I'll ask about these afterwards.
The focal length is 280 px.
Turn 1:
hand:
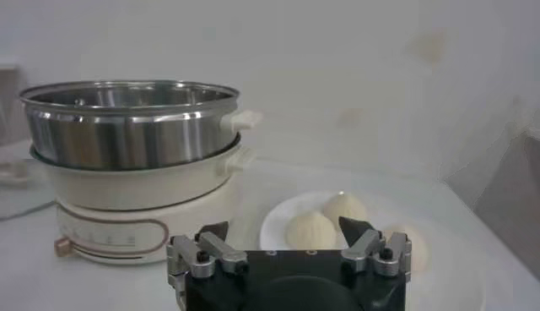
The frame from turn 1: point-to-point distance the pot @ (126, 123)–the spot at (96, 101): 22.8 cm
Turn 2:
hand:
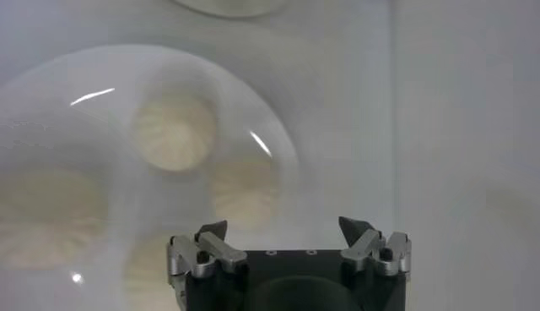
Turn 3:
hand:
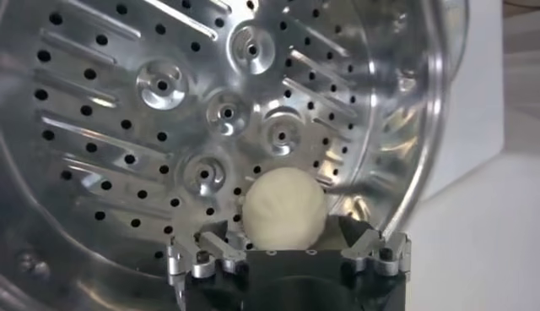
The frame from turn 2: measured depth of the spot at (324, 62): 38.2 cm
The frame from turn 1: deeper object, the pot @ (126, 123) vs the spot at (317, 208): The spot at (317, 208)
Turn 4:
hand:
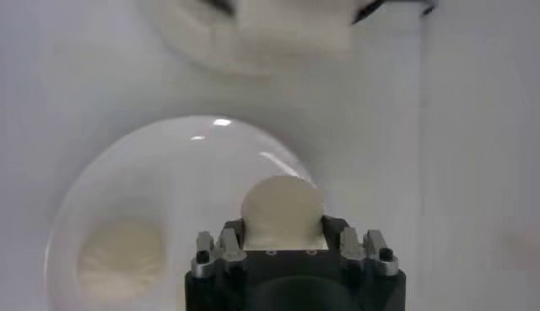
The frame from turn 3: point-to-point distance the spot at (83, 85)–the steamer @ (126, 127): 3.6 cm
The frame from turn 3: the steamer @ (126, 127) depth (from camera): 19.4 cm
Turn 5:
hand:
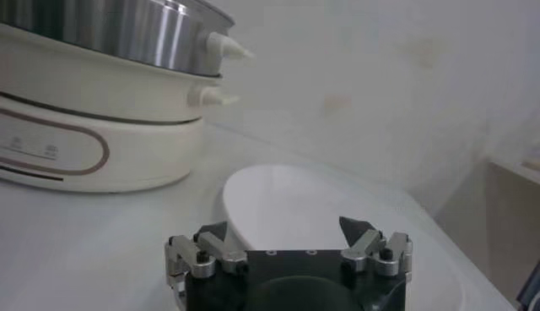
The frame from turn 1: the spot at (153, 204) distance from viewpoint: 33.4 cm
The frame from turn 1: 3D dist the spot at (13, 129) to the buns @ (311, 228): 91.8 cm
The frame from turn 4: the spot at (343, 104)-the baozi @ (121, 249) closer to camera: The baozi @ (121, 249)
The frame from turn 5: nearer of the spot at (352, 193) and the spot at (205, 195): The spot at (205, 195)
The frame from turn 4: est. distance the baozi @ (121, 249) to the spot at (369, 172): 34.5 cm
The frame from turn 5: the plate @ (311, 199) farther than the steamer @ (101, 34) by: 22.7 cm
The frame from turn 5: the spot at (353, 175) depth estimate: 69.3 cm
